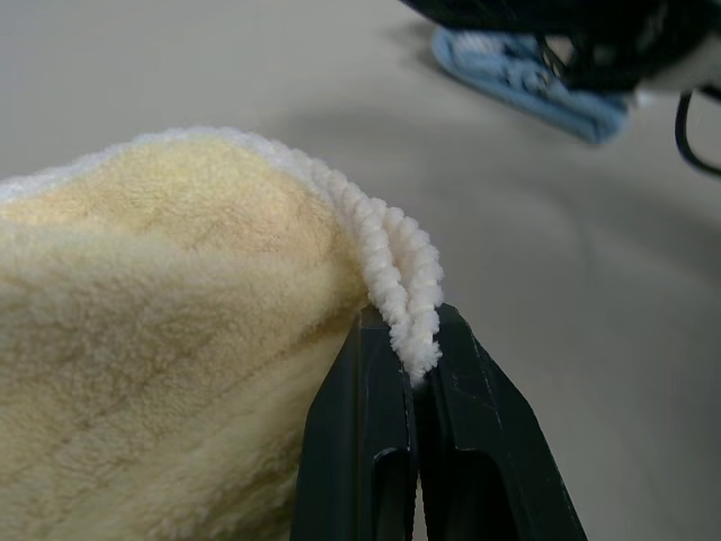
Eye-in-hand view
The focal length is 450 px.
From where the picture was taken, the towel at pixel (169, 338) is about 8.4cm away.
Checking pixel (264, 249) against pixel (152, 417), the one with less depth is pixel (152, 417).
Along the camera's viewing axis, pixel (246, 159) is 11.4cm out.
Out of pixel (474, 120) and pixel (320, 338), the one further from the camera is pixel (474, 120).
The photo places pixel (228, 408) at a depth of 8.1cm.
